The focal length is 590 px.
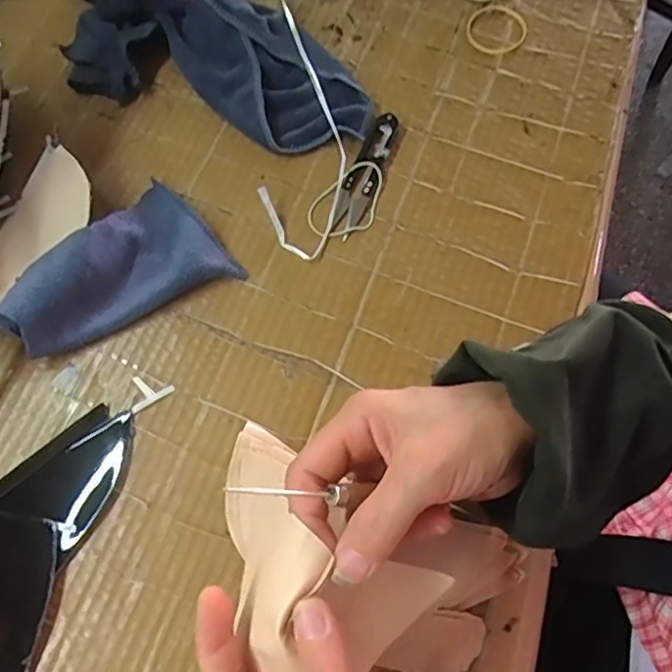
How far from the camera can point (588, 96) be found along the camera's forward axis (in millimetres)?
456

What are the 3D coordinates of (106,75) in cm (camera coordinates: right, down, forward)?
(-17.5, -19.8, 45.1)

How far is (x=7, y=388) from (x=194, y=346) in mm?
123

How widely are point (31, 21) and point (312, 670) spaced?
0.524 m

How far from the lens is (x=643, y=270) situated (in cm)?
131.3

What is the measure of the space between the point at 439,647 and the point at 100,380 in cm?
25.8

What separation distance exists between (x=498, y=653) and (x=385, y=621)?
107 millimetres

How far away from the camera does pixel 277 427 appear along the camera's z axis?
1.221ft

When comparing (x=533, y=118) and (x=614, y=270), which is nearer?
(x=533, y=118)

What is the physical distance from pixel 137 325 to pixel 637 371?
300mm

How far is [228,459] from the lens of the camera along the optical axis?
1.202 feet

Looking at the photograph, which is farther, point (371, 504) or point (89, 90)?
point (89, 90)

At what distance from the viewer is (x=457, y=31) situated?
0.480 metres

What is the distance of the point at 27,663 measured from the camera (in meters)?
0.326

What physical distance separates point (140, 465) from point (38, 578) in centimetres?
8.1

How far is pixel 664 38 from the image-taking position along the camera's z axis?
1.505 meters

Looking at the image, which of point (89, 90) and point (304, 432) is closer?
point (304, 432)

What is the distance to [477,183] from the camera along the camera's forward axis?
1.427 ft

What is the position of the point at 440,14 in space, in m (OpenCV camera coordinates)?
(0.086, -0.266, 0.488)

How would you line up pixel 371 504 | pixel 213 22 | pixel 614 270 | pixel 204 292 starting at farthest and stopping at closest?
1. pixel 614 270
2. pixel 213 22
3. pixel 204 292
4. pixel 371 504

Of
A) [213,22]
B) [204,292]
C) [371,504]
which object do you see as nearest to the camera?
[371,504]

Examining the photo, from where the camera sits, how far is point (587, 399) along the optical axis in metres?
0.258

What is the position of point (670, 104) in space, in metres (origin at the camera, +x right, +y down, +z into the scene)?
(0.838, -0.580, 1.481)
